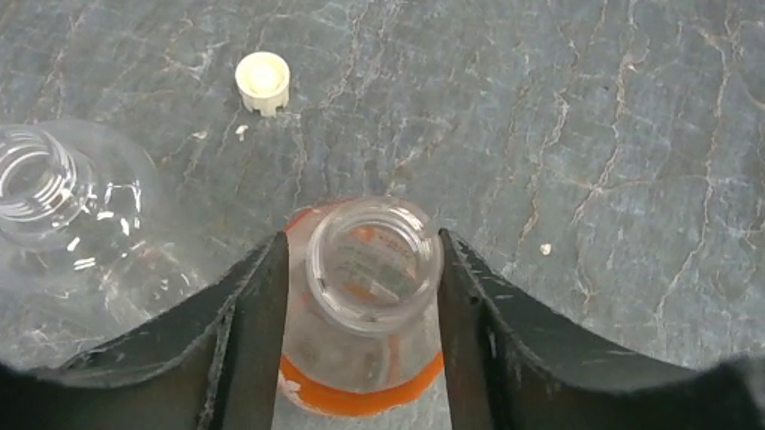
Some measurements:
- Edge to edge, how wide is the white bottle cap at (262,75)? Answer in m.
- I'd say 0.031 meters.
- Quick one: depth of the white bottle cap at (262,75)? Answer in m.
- The camera is 0.360 meters from the white bottle cap at (262,75).
